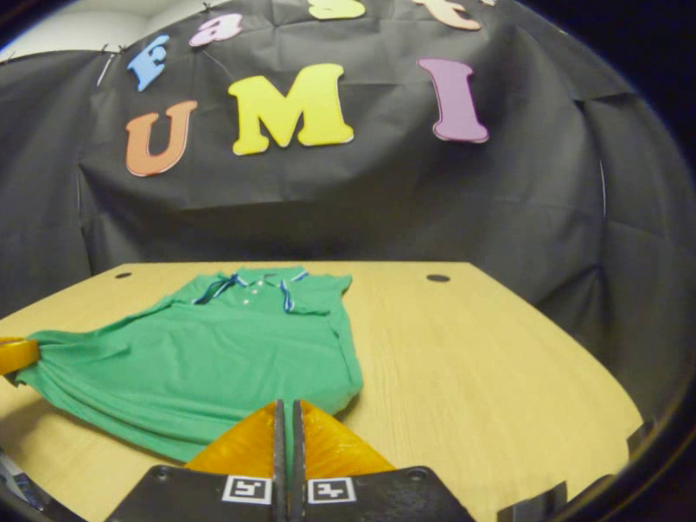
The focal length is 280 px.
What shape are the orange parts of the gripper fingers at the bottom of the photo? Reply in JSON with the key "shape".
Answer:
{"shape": "triangular"}
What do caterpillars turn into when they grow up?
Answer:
Butterflies or moths
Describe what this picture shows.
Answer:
A green collared shirt lies on a light wooden table, with a gripper in front and colourful letters on a black backdrop behind.
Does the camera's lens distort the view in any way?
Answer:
Yes, it is a wide fisheye-style view with curved, dark edges.
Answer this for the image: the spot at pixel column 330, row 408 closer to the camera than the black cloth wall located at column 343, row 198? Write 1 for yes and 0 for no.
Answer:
1
